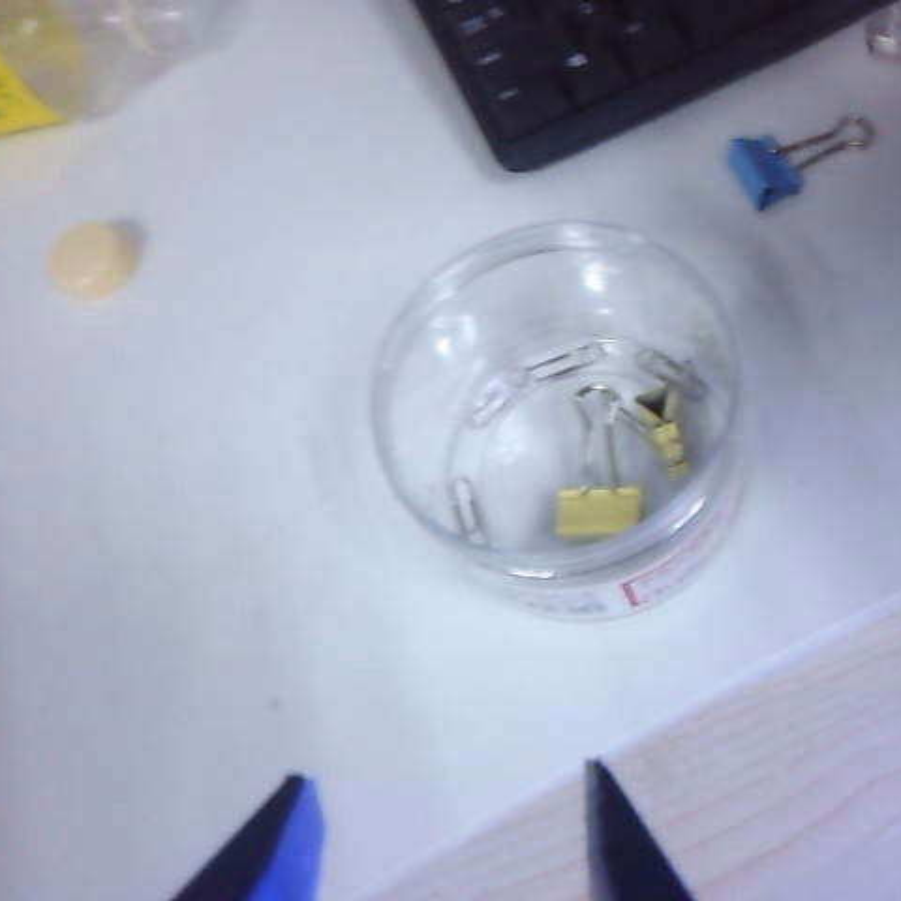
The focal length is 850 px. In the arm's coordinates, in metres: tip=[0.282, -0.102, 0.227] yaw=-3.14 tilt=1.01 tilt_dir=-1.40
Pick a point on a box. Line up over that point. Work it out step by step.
Box: at (556, 423)
Spot straight below the gripper: (637, 859)
Gap right in the image ≈ -0.022 m
Gap up in the image ≈ 0.131 m
Image right, in the arm's axes = (cos(yaw), sin(yaw)) = (cos(-3.14), sin(-3.14)) = (-1.000, -0.002)
Image up, in the arm's axes = (-sin(yaw), cos(yaw)) = (0.002, -1.000)
Move = gap right × image right + gap up × image up = -0.022 × (-1.000, -0.002) + 0.131 × (0.002, -1.000) = (0.022, -0.131) m
New position = tip + move = (0.282, -0.102) + (0.022, -0.131) = (0.304, -0.233) m
Length of the move = √(0.022² + (-0.131)²) = 0.133 m
Lined up before moving (within 0.02 m)? 0.133 ≥ 0.02, so no
